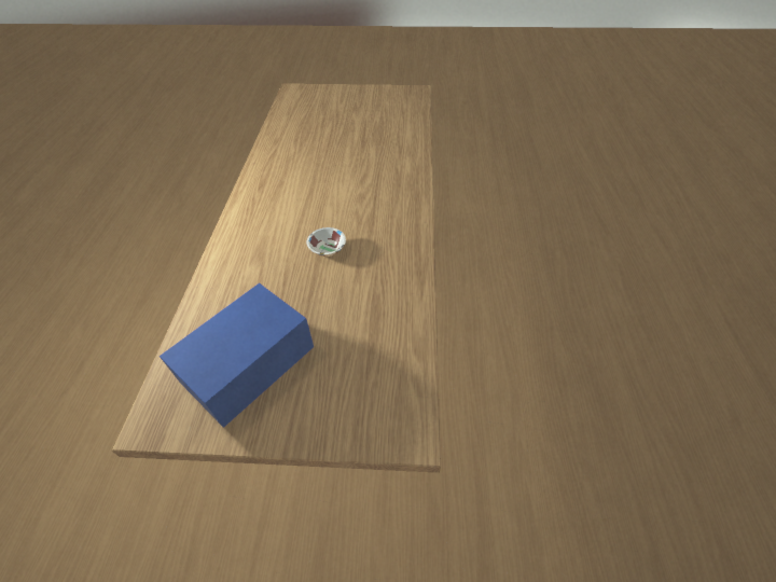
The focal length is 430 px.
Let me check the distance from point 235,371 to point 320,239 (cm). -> 39
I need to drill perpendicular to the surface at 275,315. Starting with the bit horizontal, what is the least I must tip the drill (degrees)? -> 90
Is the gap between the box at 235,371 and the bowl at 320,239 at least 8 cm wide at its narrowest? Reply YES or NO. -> YES.
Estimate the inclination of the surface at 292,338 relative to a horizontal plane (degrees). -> 89
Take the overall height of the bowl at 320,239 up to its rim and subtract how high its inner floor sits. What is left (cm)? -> 3
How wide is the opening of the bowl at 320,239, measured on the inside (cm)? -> 8
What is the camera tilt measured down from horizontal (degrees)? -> 50
